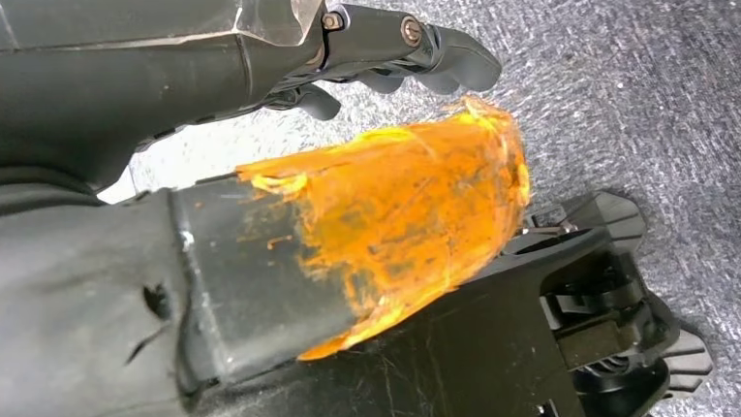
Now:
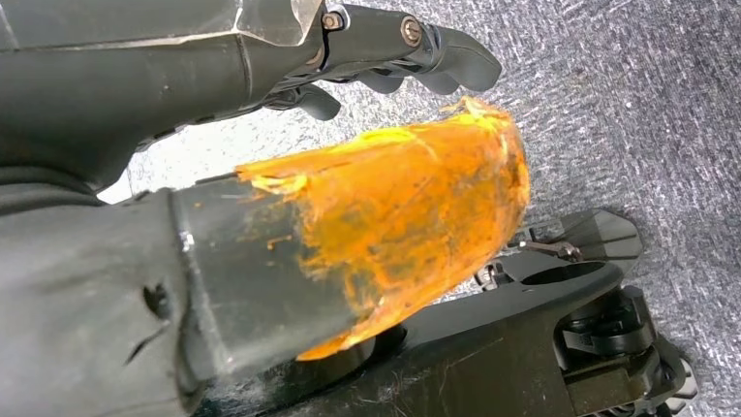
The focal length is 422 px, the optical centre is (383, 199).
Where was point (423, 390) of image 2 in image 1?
[410, 341]
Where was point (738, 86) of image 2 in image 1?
[727, 58]
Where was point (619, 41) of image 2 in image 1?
[606, 23]
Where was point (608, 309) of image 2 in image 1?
[600, 272]
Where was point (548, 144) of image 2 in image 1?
[544, 130]
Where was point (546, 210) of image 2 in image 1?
[547, 197]
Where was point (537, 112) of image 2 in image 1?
[530, 101]
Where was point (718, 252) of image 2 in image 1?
[721, 225]
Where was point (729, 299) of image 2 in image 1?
[737, 270]
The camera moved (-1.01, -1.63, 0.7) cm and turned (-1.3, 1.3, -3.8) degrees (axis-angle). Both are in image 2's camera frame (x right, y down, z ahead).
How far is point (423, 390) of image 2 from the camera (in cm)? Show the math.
Match in image 1: (410, 341)
Lens distortion: small
Without the rotation = (410, 341) rotated by (1.3, -1.3, 3.8) degrees = (391, 331)
Disparity in y = 331 - 390 = -59 px
Pixels from centre = 331 - 199 = 132 px
Depth = (focal length × move down - pixels from centre × move ahead) / disparity = (422 × (-1.63) - 132 × 0.7) / (-59) = (-687.86 - 92.4) / (-59) = -780.26 / (-59) = 13.2 cm
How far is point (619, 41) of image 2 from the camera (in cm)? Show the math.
Match in image 1: (606, 23)
Lens distortion: small
Without the rotation = (606, 23) rotated by (1.3, -1.3, 3.8) degrees = (607, 29)
Disparity in x = 607 - 619 = -12 px
Pixels from centre = 607 - 383 = 224 px
Depth = (focal length × move right - pixels from centre × move ahead) / disparity = (422 × (-1.01) - 224 × 0.7) / (-12) = (-426.22 - 156.8) / (-12) = -583.02 / (-12) = 48.6 cm
